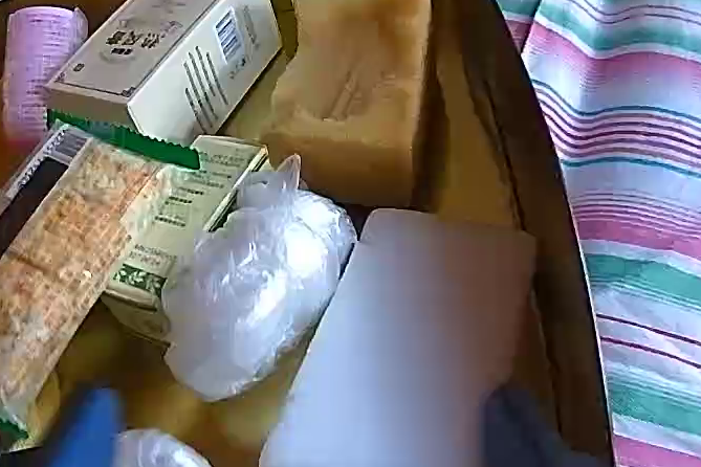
### In terms of the image's left and right, which way does the gold tray seen at 532,114 go to reach the white block seen at 400,364?
A) left B) right
A)

### To bring the gold tray seen at 532,114 to the white box seen at 170,57, should the robot move it toward the left or the right side of the image?
A) right B) left
B)

### In the image, going from the cracker packet seen at 43,266 to the white box seen at 170,57, is the direction up or down?
A) up B) down
A)

